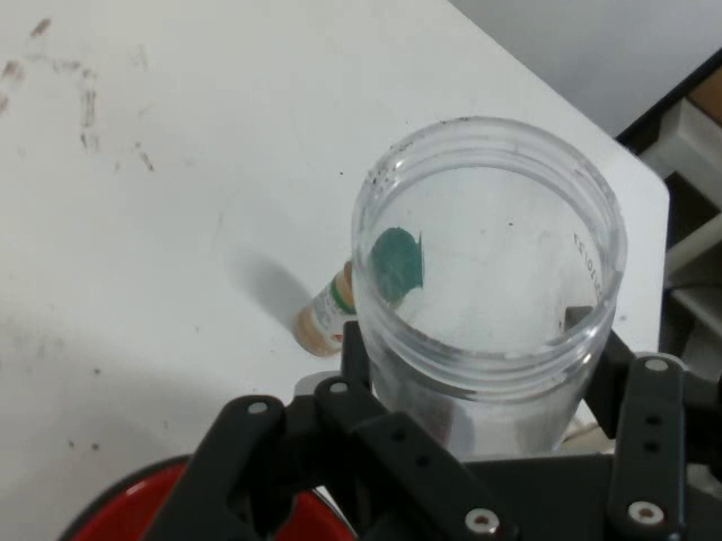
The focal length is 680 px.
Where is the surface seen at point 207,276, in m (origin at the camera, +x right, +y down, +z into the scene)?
(-0.097, 0.004, 0.429)

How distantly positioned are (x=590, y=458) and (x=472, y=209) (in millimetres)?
82

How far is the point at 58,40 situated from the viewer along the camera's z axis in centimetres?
46.4

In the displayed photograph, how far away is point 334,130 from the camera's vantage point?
0.57 m

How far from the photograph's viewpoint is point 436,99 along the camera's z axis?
670 millimetres

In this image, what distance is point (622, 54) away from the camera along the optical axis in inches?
40.84

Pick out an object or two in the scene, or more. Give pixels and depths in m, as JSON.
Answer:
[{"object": "red bowl", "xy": [119, 517], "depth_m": 0.282}]

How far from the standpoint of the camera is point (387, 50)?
673 mm

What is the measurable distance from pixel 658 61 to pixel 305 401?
3.464ft

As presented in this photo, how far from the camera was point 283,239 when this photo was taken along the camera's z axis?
47.7 cm

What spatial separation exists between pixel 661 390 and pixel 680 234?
1307 millimetres

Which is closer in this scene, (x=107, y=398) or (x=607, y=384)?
(x=607, y=384)

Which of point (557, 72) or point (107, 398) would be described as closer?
point (107, 398)

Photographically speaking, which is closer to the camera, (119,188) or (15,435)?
(15,435)

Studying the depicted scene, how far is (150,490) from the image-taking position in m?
0.29

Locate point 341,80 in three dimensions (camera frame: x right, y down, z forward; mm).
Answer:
(-18, -169, 609)

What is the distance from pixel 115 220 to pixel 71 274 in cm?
4.7

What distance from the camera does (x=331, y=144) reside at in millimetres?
557
